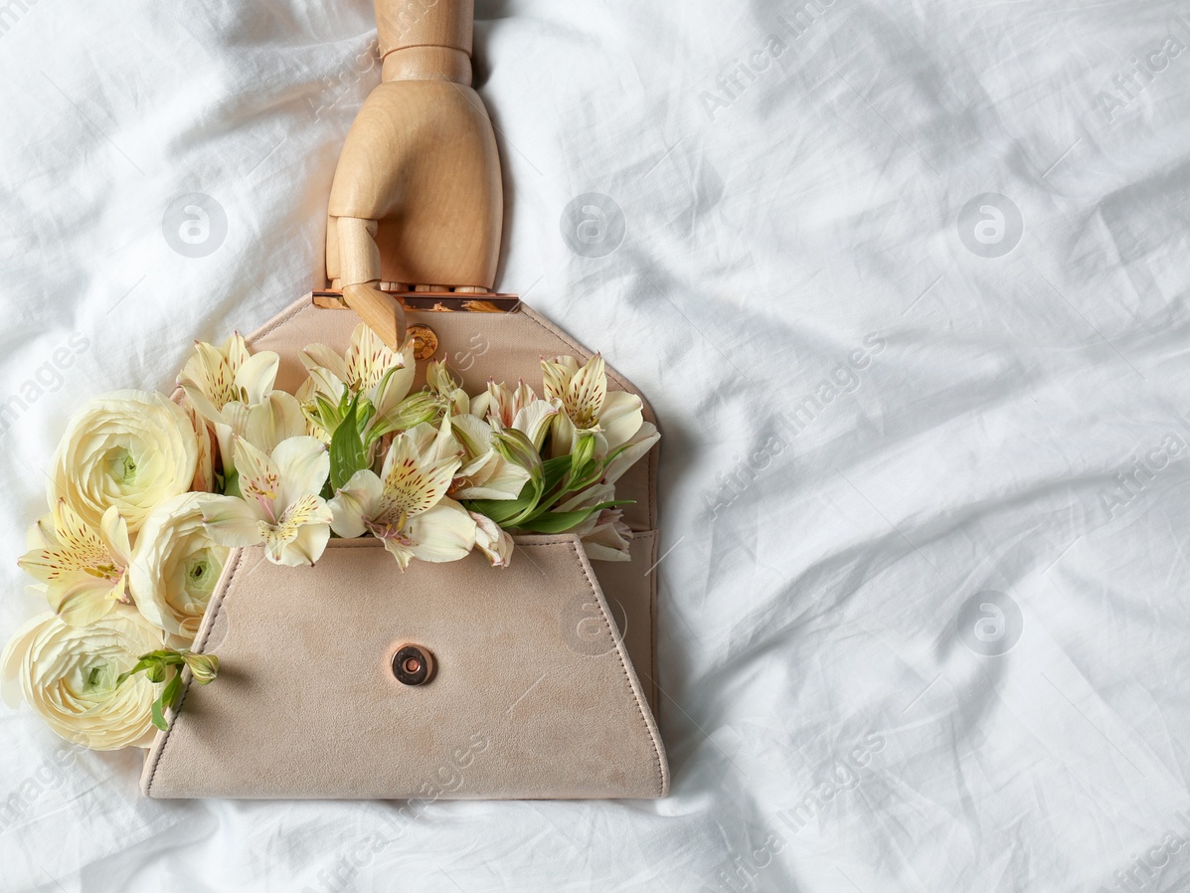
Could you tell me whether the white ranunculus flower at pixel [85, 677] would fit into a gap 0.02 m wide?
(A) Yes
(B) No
B
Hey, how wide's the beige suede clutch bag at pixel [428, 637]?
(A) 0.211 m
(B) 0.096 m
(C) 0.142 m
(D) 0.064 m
A
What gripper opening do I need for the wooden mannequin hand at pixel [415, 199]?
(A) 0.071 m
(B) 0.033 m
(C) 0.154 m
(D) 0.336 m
A
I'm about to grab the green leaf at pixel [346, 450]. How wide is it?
0.015 m
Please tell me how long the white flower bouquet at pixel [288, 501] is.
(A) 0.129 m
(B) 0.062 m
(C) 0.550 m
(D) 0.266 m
D
